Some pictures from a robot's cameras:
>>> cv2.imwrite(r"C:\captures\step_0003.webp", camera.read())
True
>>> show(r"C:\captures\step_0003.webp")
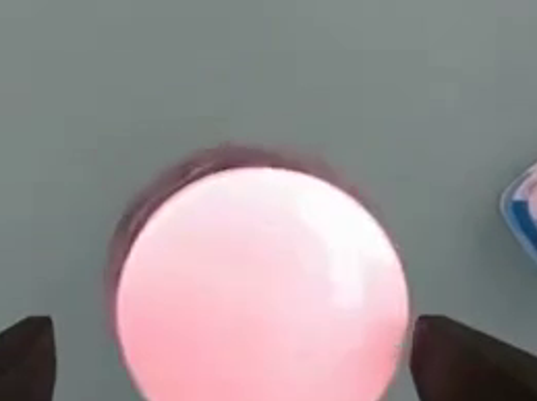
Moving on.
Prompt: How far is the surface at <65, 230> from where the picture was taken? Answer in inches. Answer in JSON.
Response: {"result_in": 8.7}

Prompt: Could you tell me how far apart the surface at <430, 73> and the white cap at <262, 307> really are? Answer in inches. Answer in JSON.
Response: {"result_in": 6.5}

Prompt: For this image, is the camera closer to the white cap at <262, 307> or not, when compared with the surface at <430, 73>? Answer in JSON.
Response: {"result": true}

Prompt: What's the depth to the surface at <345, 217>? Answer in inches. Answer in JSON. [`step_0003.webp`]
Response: {"result_in": 3.7}

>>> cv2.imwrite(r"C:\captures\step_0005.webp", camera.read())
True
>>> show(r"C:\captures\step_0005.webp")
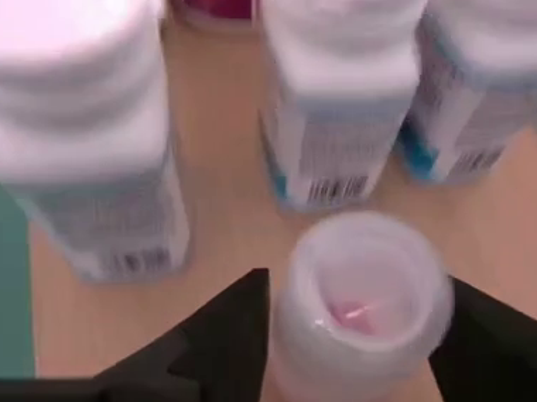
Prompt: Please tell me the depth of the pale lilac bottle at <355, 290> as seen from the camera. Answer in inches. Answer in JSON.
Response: {"result_in": 3.6}

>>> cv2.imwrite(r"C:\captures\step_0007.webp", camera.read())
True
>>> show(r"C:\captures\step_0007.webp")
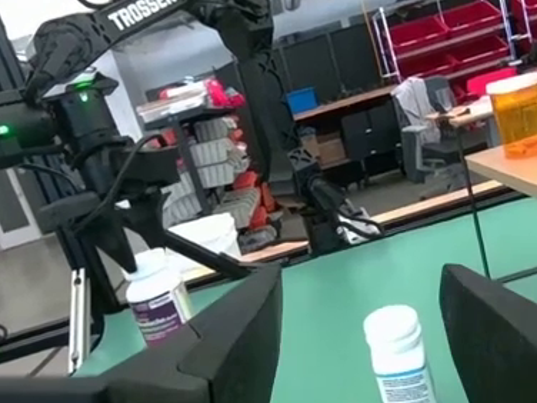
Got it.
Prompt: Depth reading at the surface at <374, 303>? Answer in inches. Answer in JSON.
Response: {"result_in": 20.8}

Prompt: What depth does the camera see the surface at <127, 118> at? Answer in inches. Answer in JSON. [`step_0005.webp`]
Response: {"result_in": 4.0}

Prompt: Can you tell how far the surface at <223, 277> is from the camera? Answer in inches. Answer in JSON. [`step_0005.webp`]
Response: {"result_in": 5.9}

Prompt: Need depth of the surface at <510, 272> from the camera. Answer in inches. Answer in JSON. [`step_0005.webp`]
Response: {"result_in": 6.0}

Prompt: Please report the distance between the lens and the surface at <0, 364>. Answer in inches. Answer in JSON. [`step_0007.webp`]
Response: {"result_in": 29.1}

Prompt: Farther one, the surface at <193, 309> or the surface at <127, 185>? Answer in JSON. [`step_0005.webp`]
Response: {"result": "surface at <193, 309>"}

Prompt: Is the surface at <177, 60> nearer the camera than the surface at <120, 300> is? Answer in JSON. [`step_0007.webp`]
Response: {"result": false}

